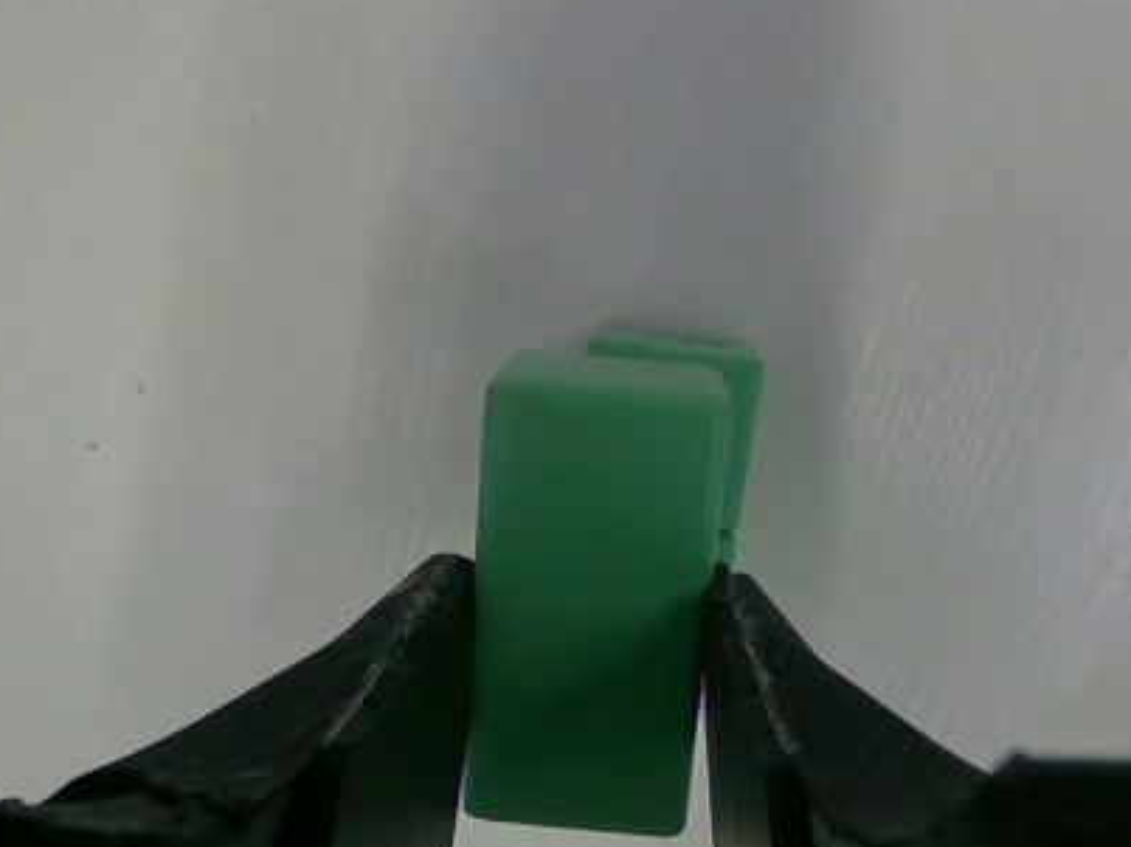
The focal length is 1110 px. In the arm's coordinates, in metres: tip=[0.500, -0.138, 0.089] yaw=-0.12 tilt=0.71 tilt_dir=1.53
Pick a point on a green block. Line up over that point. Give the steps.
Green block: pixel (595, 550)
Going straight down, the gripper lands at: (588, 595)
Offset right in the image ≈ 0.003 m
Offset up in the image ≈ 0.008 m
Image right, in the arm's axes = (cos(yaw), sin(yaw)) = (cos(-0.12), sin(-0.12)) = (0.993, -0.120)
Image up, in the arm's axes = (-sin(yaw), cos(yaw)) = (0.120, 0.993)
Move = offset right * image right + offset up * image up = 0.003 * (0.993, -0.120) + 0.008 * (0.120, 0.993) = (0.004, 0.008) m
New position = tip + move = (0.500, -0.138) + (0.004, 0.008) = (0.504, -0.130) m
Distance to move = sqrt(0.004^2 + 0.008^2) = 0.009 m
Lined up before moving (within 0.02 m)? 0.009 < 0.02, so yes
